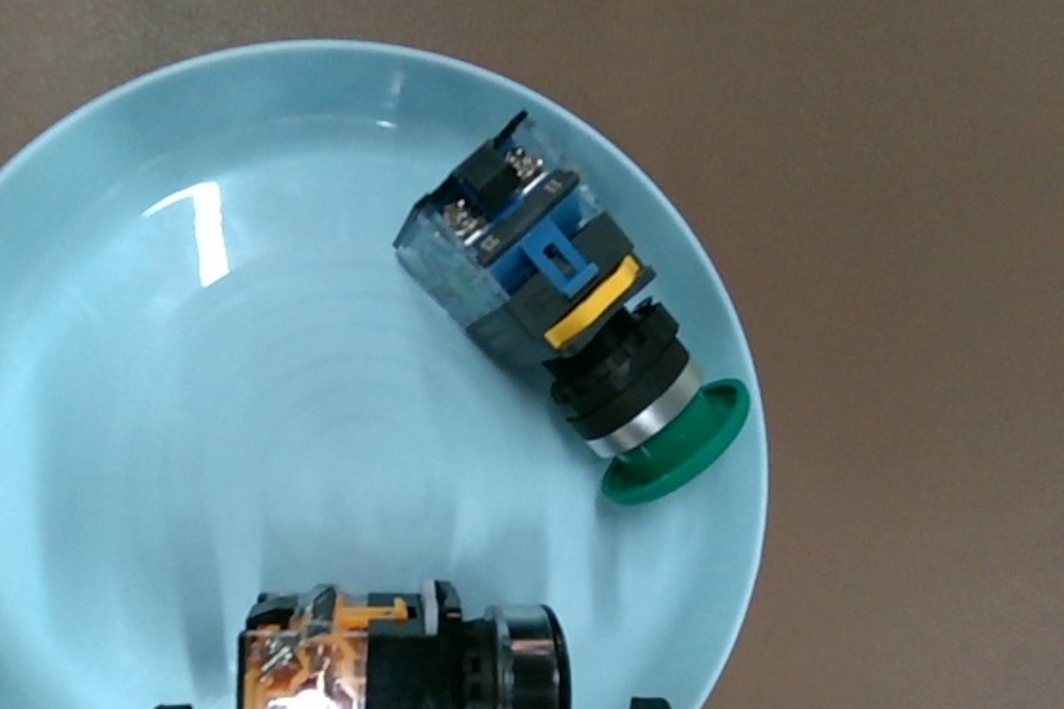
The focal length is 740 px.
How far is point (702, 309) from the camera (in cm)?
16.7
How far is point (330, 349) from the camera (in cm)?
16.8
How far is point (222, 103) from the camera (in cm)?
15.0
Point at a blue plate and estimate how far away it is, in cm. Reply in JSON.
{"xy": [80, 471], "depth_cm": 15.8}
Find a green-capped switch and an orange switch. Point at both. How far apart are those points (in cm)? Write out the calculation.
Green-capped switch: at (581, 319), depth ≈ 14.1 cm
Orange switch: at (403, 689), depth ≈ 14.8 cm
Difference in the image plane ≈ 8.1 cm
Depth difference = 14.8 − 14.1 = 0.7 cm
Straight-line distance = √(difference in the image plane² + depth difference²) = √(8.1² + 0.7²) = 8.1 cm
